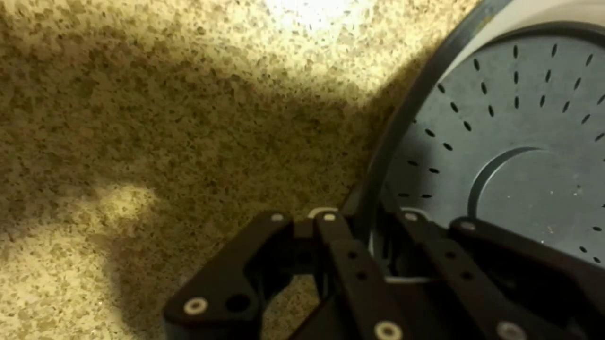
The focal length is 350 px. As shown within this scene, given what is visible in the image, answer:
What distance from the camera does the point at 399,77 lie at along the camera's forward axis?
0.21 m

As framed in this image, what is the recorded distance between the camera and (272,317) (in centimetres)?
10.5

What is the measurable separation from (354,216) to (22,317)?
0.862ft

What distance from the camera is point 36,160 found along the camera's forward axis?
21.8 cm

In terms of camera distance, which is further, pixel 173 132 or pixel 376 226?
pixel 173 132

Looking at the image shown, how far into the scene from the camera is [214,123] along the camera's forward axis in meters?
0.22

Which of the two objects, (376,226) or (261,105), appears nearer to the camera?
(376,226)

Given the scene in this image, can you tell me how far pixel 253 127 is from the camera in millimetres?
219

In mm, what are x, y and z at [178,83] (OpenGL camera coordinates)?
(-76, 53, -210)

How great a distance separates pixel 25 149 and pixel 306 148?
0.17 metres

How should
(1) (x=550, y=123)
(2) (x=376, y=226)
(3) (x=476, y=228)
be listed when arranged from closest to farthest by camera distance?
1. (3) (x=476, y=228)
2. (2) (x=376, y=226)
3. (1) (x=550, y=123)

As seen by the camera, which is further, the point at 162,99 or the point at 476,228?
the point at 162,99

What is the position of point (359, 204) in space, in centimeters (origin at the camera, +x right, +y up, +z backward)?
(2.2, -1.3, -13.6)

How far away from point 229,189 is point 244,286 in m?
0.14

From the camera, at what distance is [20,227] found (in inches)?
9.01

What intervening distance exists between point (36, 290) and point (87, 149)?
112mm

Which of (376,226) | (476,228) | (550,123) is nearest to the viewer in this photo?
(476,228)

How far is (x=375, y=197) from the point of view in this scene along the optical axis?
0.455 ft

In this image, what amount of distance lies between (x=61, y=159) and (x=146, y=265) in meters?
0.09

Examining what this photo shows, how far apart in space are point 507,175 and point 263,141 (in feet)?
0.48

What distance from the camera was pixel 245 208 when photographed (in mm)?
233

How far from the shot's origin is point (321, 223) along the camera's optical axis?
0.404 feet

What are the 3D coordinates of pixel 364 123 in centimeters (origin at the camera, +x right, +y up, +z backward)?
(3.8, 3.0, -22.1)
